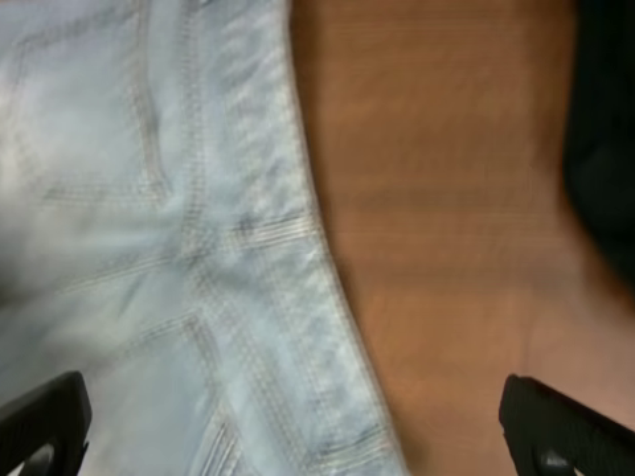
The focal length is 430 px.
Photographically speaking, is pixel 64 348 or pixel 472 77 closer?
pixel 472 77

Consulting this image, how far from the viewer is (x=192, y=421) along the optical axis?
0.31m

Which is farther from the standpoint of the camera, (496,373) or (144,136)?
(144,136)

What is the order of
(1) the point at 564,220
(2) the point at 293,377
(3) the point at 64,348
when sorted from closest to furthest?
1. (1) the point at 564,220
2. (2) the point at 293,377
3. (3) the point at 64,348

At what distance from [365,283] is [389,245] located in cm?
2.9

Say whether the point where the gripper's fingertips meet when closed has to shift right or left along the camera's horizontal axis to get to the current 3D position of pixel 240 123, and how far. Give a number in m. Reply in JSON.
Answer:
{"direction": "left", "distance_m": 0.049}

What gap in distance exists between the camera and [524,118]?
0.25m

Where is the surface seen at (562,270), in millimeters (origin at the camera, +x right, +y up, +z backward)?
(144, -19, -256)

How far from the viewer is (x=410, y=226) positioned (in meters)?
0.27

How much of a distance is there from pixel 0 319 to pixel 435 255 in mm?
337

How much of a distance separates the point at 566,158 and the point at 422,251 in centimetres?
9.6

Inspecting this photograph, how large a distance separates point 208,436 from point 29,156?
24.9cm

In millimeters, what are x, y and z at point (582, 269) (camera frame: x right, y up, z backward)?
(155, -18, -254)

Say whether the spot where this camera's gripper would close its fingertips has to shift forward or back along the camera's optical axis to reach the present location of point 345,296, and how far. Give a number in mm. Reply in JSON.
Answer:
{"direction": "forward", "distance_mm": 185}

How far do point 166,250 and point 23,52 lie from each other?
18.6 centimetres

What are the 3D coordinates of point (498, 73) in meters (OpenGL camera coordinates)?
(0.106, 0.097, -0.254)

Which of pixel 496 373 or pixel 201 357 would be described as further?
pixel 201 357

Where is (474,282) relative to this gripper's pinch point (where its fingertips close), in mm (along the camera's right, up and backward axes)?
(99, 7, -170)

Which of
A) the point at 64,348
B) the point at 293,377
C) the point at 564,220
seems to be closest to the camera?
the point at 564,220

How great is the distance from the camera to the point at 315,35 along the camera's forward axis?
0.889ft

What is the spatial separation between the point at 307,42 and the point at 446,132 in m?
0.10

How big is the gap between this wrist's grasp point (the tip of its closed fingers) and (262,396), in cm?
21.7

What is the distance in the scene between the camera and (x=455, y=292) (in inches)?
10.54

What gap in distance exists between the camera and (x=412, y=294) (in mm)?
272

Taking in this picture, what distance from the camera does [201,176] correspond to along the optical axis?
29.2 cm

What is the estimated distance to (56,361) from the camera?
32.6 centimetres

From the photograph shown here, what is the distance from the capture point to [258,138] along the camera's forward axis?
28.3 centimetres
